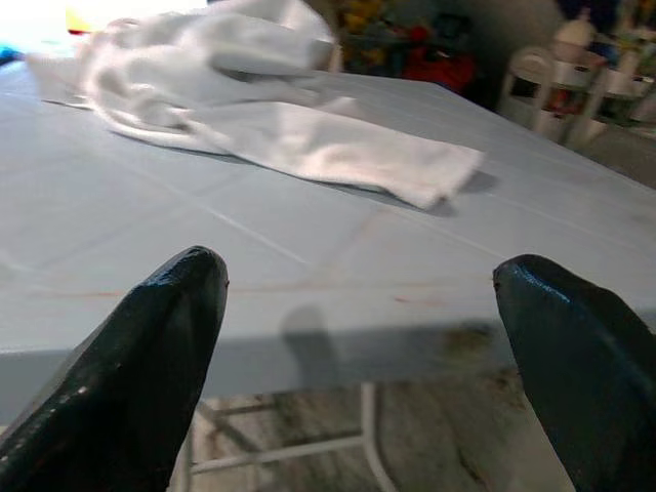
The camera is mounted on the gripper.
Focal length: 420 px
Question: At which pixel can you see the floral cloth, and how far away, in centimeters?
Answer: floral cloth not found

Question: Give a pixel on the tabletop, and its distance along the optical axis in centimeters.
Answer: (306, 246), 25.6 centimeters

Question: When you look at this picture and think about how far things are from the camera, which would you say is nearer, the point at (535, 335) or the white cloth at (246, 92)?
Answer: point at (535, 335)

